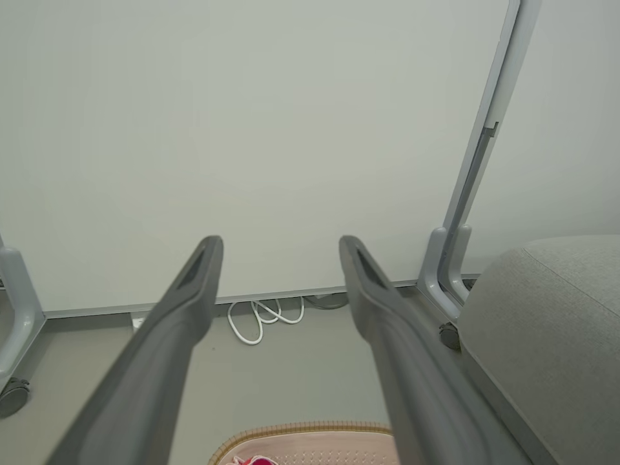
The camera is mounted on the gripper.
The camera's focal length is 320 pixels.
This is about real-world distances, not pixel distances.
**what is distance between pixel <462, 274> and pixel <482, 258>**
7.2 centimetres

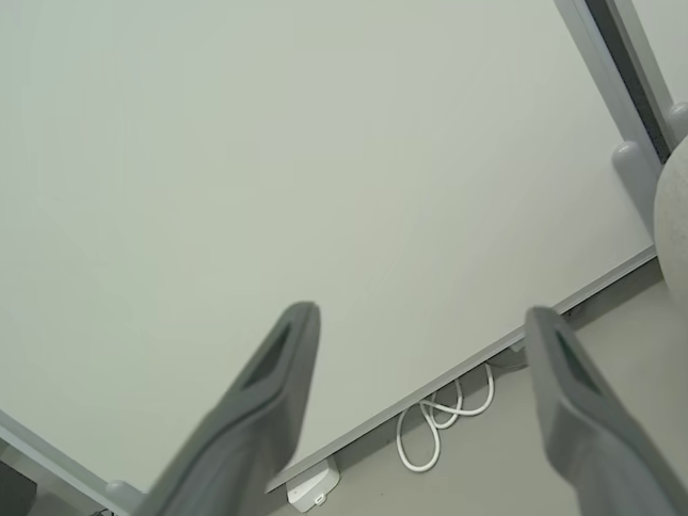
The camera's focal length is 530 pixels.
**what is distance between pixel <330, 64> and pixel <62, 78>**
29.8 centimetres

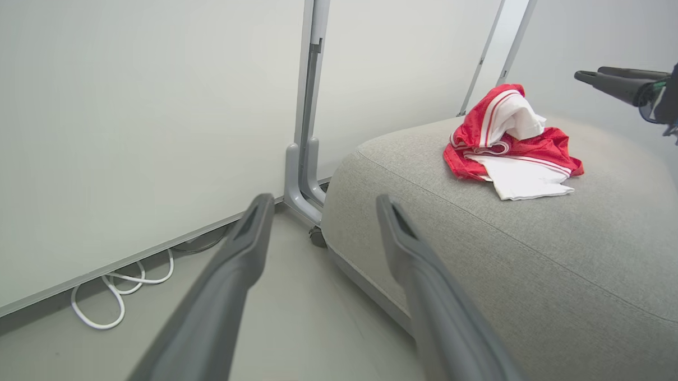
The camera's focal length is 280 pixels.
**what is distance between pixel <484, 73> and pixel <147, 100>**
148.1 centimetres

